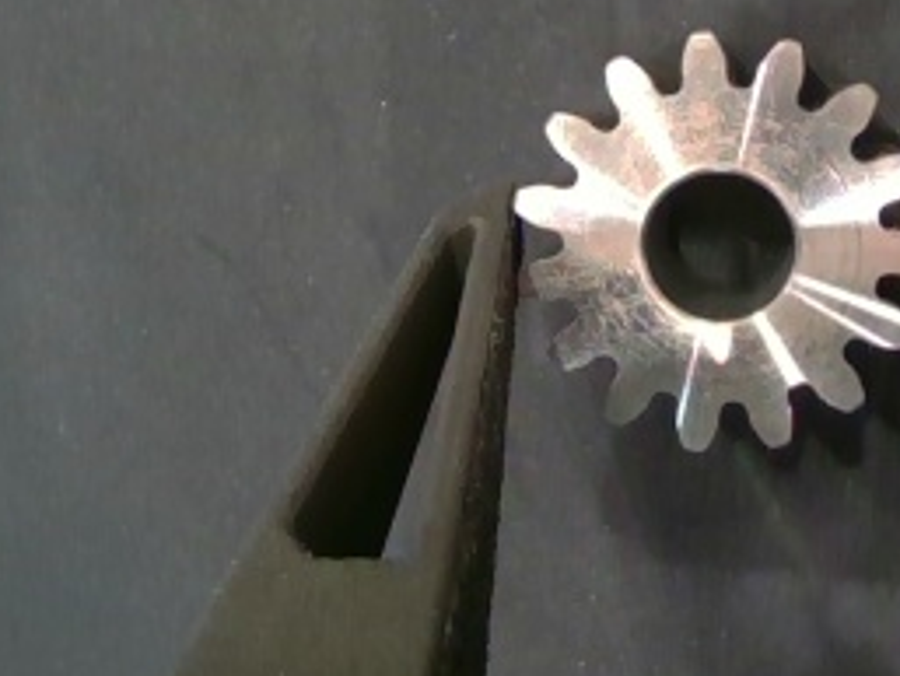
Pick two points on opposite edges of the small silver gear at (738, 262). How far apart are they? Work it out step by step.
Actual size ~ 3.8 cm
Opposite edges: (680, 86), (794, 428)
Size in pixels = sqrt((794 - 680)**2 + (428 - 86)**2) = 360 px
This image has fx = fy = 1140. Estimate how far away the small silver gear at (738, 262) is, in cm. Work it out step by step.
Depth = focal length * actual size / size in pixels = 1140 * 3.8 / 360 = 12.0 cm
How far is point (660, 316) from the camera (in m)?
0.121
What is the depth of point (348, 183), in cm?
14.2
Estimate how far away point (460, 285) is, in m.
0.110
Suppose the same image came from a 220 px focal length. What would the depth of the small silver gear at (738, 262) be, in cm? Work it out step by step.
Depth = focal length * actual size / size in pixels = 220 * 3.8 / 360 = 2.3 cm
